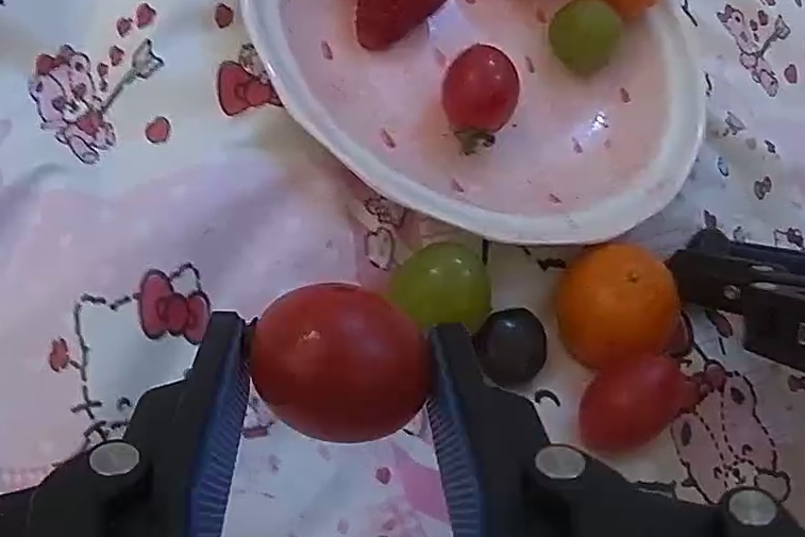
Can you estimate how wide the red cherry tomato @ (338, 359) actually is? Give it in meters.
approx. 0.031 meters

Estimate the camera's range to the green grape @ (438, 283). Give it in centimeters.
approx. 19.0 centimeters

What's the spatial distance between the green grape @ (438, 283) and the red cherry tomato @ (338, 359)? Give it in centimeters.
approx. 9.0 centimeters

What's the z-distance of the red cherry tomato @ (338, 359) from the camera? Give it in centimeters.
approx. 10.5 centimeters

